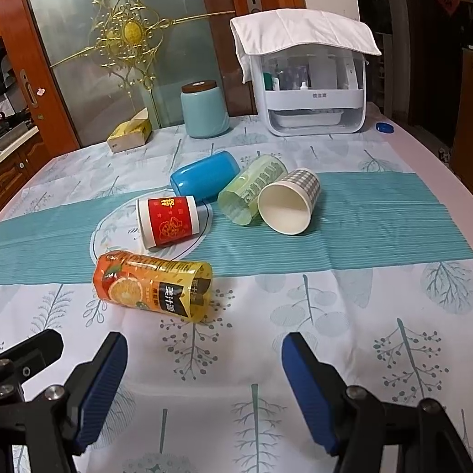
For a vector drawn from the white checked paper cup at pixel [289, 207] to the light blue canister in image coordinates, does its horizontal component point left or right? left
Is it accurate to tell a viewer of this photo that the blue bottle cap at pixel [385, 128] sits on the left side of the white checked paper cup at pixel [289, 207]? no
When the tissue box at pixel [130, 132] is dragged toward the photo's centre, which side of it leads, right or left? right
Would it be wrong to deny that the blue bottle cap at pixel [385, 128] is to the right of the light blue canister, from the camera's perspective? yes
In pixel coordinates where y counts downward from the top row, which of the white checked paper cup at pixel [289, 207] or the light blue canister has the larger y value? the white checked paper cup
